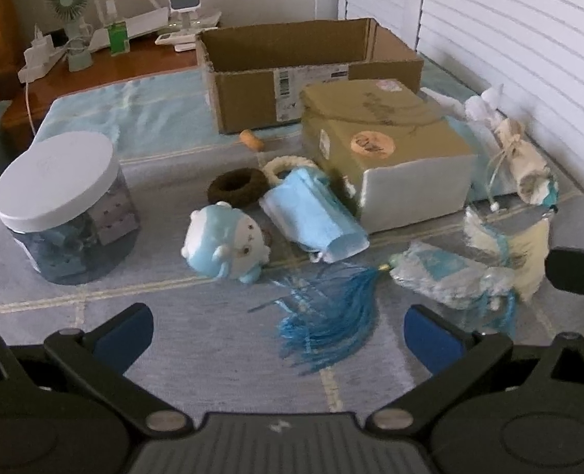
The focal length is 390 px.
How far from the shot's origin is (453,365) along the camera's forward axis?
0.256 feet

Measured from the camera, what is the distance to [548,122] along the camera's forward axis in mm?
359

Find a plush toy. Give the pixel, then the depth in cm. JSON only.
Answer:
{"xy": [227, 243], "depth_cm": 22.1}

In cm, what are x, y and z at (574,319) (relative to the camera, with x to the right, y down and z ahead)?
(20.0, 6.1, 21.4)

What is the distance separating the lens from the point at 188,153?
350mm

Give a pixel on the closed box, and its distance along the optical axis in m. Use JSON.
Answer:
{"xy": [387, 151], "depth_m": 0.245}

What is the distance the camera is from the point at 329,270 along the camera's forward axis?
0.831 ft

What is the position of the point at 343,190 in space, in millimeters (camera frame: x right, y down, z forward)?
(38, -34, 277)

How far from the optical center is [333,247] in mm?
227

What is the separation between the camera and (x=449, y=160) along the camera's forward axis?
0.808 ft

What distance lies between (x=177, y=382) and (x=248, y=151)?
22.1cm

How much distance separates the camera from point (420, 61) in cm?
36.2

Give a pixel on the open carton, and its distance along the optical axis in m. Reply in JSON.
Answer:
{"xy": [310, 71], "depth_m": 0.339}

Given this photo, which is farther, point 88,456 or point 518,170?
point 518,170

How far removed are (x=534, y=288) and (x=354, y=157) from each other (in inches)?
6.28

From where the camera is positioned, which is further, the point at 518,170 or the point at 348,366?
the point at 518,170

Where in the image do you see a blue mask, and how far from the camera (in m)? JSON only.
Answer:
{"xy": [312, 215], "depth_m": 0.241}

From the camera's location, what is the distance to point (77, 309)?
0.231 meters

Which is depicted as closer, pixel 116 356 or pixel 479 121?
pixel 116 356

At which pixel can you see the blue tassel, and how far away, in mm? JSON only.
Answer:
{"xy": [328, 316], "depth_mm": 229}

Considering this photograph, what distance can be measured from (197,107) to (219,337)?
0.291 m

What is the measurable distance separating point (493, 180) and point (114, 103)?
435 mm
